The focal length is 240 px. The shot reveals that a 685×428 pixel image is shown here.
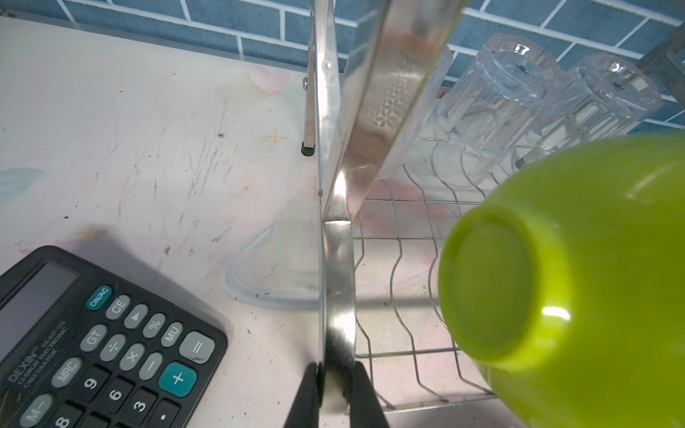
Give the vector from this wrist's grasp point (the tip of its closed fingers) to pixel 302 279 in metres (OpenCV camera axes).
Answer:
(-0.030, -0.009, 0.139)

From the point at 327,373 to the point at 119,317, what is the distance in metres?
0.18

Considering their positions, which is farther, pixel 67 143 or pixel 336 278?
pixel 67 143

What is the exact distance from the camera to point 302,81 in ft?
1.10

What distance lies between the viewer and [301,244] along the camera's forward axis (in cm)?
24.6

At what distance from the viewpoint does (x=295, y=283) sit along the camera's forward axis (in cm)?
23.1

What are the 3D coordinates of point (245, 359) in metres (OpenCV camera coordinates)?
(-0.073, 0.097, 0.201)

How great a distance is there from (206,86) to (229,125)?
65 mm

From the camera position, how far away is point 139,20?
322 mm

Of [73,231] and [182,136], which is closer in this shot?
[73,231]

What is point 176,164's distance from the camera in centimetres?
25.5

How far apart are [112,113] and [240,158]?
0.477ft

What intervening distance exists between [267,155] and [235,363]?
0.20 m

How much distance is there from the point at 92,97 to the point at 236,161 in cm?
17.2

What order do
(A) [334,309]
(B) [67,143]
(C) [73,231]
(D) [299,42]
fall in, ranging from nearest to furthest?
(A) [334,309]
(C) [73,231]
(B) [67,143]
(D) [299,42]

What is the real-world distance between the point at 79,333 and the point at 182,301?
0.205 feet

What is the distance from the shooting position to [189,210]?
239mm

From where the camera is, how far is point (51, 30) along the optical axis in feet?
0.96

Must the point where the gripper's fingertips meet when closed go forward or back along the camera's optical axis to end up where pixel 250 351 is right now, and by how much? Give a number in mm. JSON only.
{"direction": "forward", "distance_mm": 109}

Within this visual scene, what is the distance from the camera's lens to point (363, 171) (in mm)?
67

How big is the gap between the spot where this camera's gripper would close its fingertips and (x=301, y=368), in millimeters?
128

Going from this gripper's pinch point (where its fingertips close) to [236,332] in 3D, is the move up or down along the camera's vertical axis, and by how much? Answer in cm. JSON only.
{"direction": "down", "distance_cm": 2.8}

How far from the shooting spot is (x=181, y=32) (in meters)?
0.33

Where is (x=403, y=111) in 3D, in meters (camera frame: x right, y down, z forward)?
(0.016, -0.026, 0.054)

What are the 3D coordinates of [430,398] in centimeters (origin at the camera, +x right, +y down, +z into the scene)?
(8.7, 13.7, 21.5)

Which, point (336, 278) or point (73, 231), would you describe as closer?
point (336, 278)

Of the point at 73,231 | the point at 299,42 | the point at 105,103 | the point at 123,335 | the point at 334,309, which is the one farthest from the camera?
the point at 299,42
